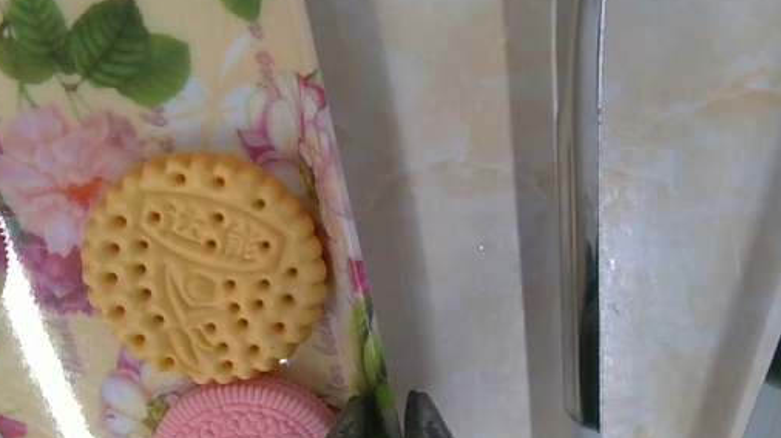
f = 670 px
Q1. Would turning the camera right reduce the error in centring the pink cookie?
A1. no

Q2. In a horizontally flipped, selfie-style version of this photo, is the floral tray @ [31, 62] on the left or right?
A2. right

